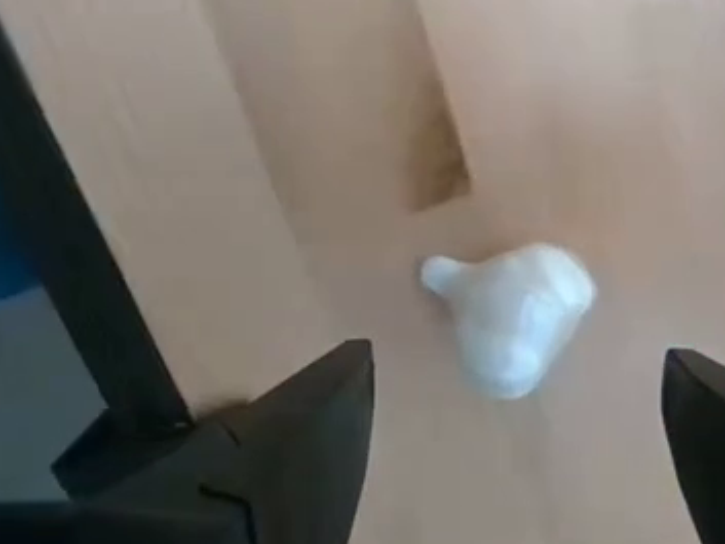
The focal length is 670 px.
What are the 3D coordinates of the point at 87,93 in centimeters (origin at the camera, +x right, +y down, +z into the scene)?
(-6.3, -4.2, 16.6)

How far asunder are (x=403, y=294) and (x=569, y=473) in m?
0.07

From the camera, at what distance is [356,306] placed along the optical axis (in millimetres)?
175

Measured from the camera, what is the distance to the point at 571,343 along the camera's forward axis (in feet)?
0.57

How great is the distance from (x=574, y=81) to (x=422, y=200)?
0.05 meters

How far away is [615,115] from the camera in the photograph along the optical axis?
0.504ft

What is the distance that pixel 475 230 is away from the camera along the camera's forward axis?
6.53 inches

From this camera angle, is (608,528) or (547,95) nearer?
(547,95)

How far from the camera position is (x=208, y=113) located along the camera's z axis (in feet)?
0.54

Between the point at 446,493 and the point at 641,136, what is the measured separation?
0.11 m

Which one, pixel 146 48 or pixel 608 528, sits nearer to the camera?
pixel 146 48

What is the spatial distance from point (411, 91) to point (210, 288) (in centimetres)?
7.1

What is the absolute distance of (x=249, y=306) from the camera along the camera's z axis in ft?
0.58

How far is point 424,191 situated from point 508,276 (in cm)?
3.0

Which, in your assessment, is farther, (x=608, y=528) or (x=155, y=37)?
(x=608, y=528)

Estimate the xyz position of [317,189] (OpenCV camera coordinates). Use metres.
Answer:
(-0.010, -0.020, 0.167)

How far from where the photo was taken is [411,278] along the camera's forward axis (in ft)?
0.56

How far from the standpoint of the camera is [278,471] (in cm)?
6.7

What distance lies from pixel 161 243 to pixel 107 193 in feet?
0.06

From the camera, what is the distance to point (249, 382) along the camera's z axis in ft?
0.61

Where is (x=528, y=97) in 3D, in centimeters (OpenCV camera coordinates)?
(4.0, -4.2, 15.5)
